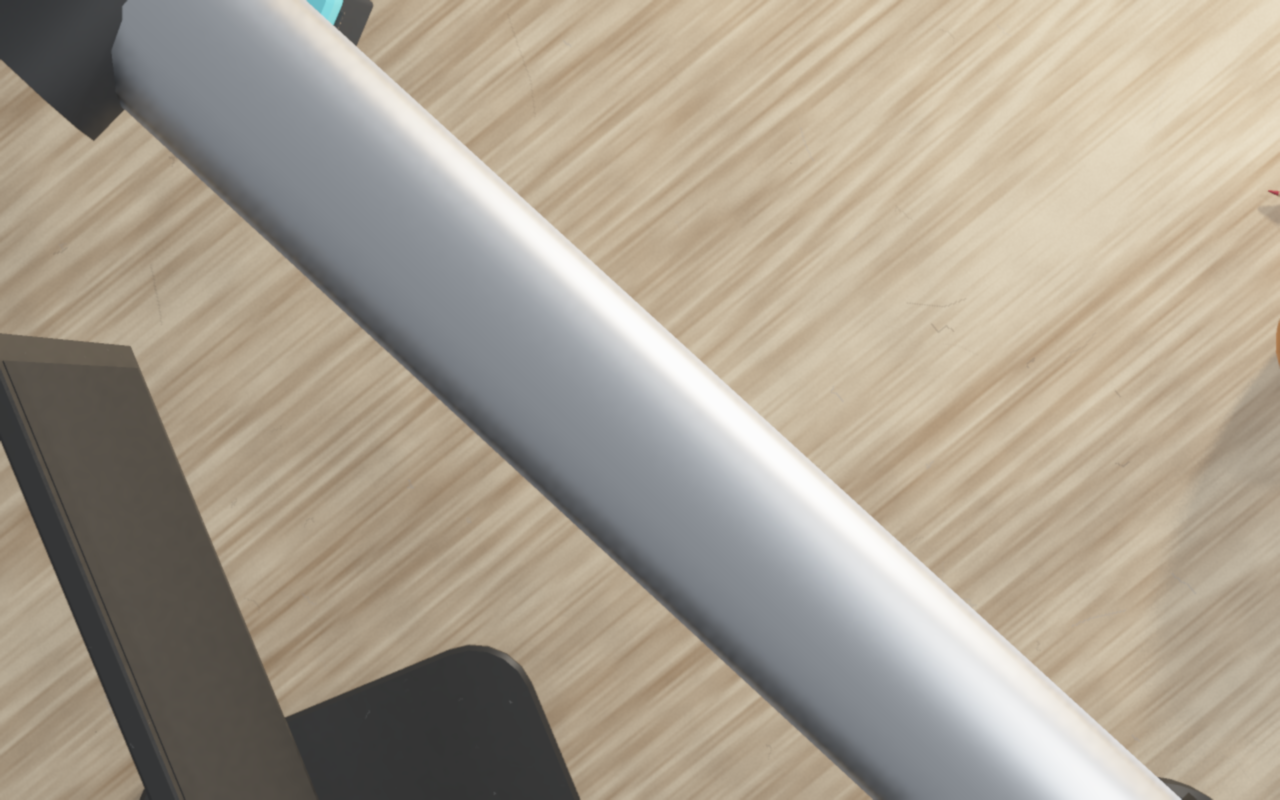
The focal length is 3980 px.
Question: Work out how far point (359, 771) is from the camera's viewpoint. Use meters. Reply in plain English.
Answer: The picture puts point (359, 771) at a depth of 1.59 m.

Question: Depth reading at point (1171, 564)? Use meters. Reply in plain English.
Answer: The distance between the lens and point (1171, 564) is 1.60 m.

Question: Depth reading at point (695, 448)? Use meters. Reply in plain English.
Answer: Looking through the camera, point (695, 448) is about 1.04 m away.

